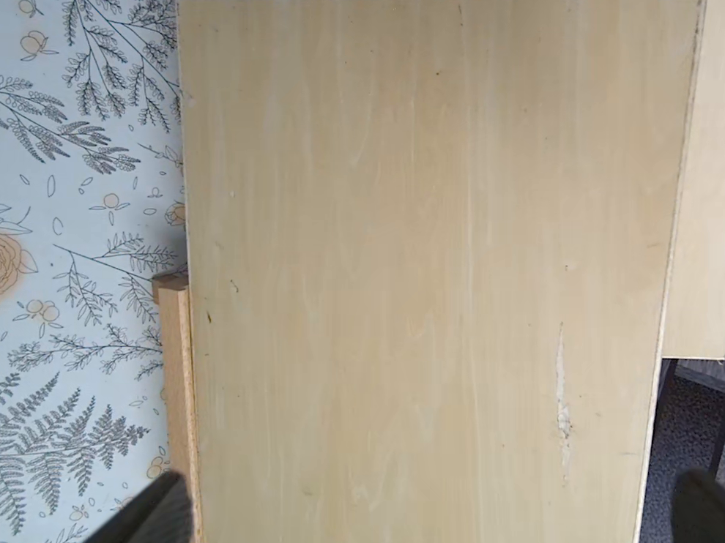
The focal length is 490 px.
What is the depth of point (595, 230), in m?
0.263
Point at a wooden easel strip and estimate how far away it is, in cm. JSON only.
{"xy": [171, 285], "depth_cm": 34.8}
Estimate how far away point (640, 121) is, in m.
0.249
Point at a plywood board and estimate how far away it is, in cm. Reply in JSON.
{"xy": [435, 148], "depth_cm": 27.8}
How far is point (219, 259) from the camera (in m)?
0.328
